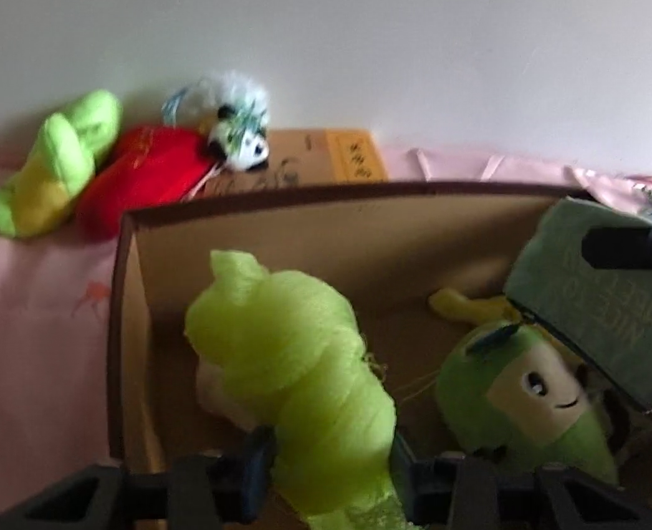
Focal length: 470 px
Q1. From where this photo was taken, how far away is the small panda toy at column 242, row 148 (mm)?
A1. 439mm

Q2. nearer the camera? the pink sheet at column 12, row 307 or the red plush at column 143, row 182
A2. the pink sheet

Q3. Is pixel column 636, row 148 nearer to the camera than pixel column 92, row 121, or the other way round?
A3. pixel column 92, row 121

Q4. How far from the camera would you say pixel column 503, row 197 is (mm)?
A4. 296mm

